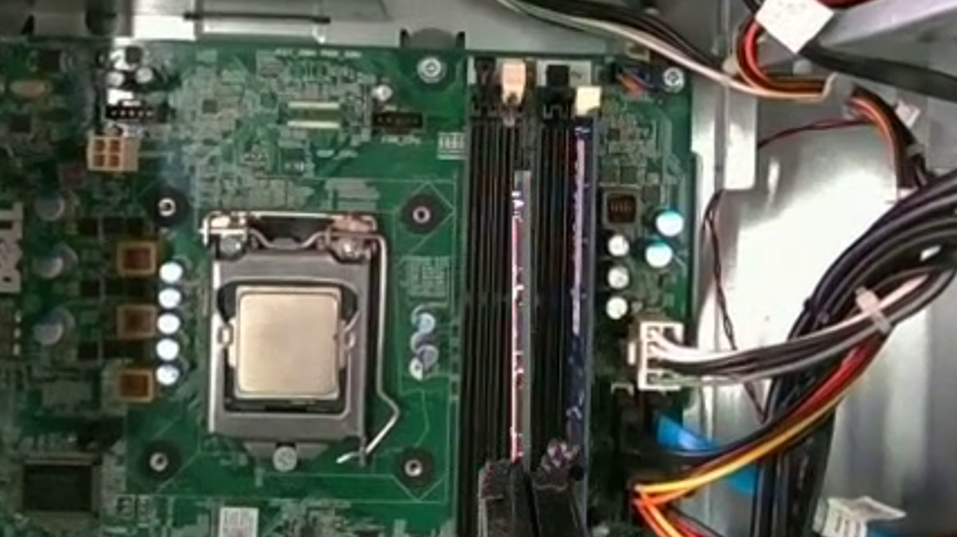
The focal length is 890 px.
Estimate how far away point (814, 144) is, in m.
0.284
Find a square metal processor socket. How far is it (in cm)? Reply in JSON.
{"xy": [284, 353], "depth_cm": 25.7}
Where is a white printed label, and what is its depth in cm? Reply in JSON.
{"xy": [794, 16], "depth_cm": 19.7}
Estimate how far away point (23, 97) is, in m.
0.261
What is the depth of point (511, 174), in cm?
26.1
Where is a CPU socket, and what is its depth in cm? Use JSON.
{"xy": [299, 279], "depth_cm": 25.8}
